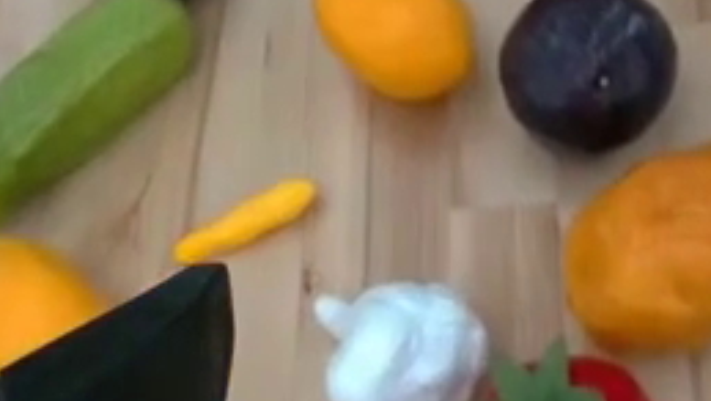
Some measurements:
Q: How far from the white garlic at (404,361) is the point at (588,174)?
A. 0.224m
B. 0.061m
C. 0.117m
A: C. 0.117m
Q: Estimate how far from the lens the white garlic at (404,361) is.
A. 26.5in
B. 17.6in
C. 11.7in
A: C. 11.7in
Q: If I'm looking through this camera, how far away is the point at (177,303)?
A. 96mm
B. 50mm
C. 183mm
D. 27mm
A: A. 96mm
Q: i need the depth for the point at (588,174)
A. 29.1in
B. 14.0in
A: B. 14.0in
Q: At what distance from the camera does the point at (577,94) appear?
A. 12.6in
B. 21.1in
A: A. 12.6in
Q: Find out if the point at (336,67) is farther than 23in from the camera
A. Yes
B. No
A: B. No
